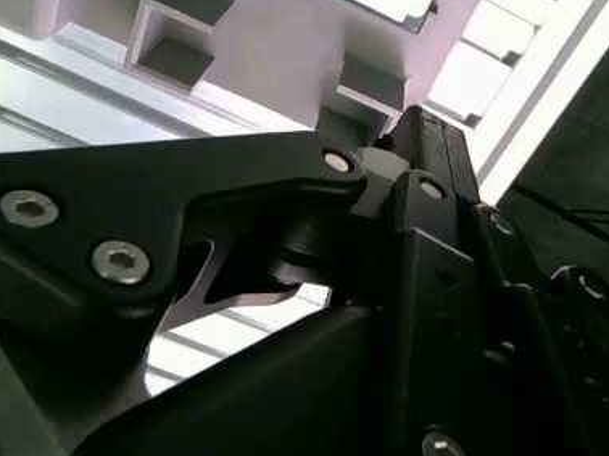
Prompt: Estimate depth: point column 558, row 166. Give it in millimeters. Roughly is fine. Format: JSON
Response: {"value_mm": 1243}

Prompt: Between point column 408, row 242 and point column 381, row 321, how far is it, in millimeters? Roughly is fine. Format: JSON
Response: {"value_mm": 16}

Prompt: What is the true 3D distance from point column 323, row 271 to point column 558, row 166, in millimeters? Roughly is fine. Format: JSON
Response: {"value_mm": 1244}

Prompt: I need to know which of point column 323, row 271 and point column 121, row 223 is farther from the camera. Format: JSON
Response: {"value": "point column 323, row 271"}

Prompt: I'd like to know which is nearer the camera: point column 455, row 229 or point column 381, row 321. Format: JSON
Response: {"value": "point column 381, row 321"}

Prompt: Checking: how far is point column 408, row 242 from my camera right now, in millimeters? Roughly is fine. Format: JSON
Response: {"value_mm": 100}

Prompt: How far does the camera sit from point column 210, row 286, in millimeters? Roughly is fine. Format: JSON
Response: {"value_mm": 110}

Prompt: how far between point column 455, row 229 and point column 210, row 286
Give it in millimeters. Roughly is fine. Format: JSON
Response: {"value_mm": 45}

